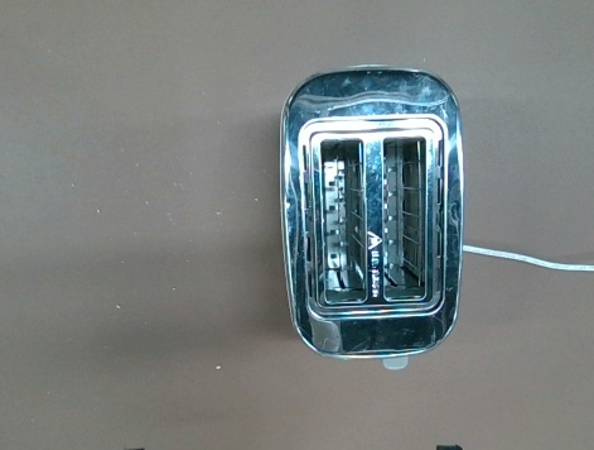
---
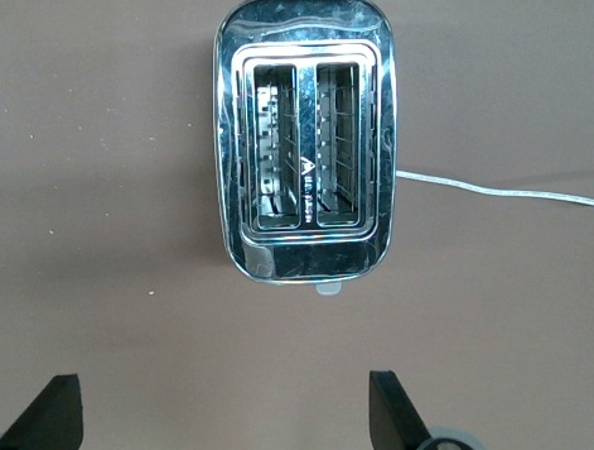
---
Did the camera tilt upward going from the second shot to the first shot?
Yes
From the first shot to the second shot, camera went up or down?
Down
